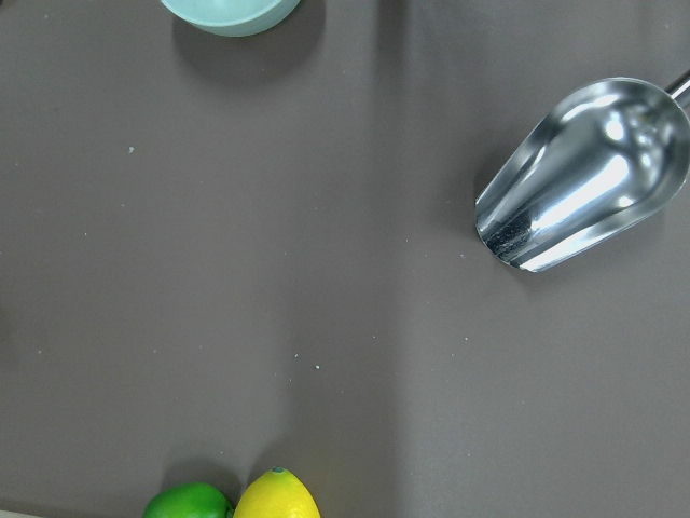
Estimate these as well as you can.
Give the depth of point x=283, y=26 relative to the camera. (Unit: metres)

roughly 0.417 m

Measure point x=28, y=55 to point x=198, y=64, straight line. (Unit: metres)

roughly 0.170 m

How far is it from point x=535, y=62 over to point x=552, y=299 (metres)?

roughly 0.181 m

